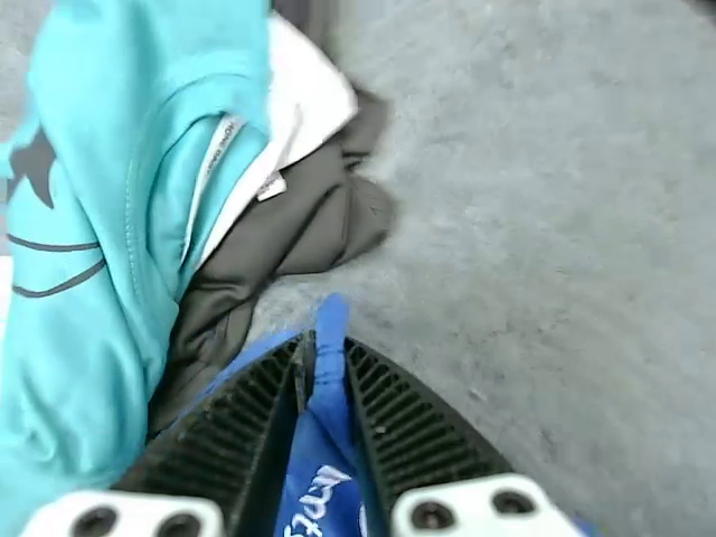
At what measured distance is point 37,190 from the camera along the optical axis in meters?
0.209

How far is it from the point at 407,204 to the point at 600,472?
7.74 inches

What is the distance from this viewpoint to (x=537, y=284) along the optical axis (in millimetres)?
312

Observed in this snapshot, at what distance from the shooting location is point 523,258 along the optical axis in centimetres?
31.1

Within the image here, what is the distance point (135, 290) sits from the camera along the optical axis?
21.6cm

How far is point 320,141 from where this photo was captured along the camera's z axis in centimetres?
26.6

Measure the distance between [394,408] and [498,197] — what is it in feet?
0.779

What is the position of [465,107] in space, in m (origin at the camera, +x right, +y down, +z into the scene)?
(0.074, -0.094, 0.309)

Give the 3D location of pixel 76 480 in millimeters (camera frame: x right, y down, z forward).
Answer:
(-107, 87, 204)

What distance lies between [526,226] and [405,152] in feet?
0.283

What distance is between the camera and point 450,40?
30.9 cm

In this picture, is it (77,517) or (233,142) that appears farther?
(233,142)

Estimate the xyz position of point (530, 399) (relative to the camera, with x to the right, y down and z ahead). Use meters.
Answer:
(0.112, 0.082, 0.307)

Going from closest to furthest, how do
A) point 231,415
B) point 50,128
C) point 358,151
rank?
1. point 231,415
2. point 50,128
3. point 358,151

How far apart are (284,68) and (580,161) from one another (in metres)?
0.188

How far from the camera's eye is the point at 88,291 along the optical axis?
207mm

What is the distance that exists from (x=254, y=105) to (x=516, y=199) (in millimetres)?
166

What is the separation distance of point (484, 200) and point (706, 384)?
7.04 inches

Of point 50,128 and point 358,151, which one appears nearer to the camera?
point 50,128

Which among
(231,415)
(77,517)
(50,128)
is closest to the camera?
(77,517)

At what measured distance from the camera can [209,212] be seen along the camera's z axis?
245 mm

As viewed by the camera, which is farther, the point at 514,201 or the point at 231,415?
the point at 514,201

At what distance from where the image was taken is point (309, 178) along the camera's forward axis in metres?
0.265
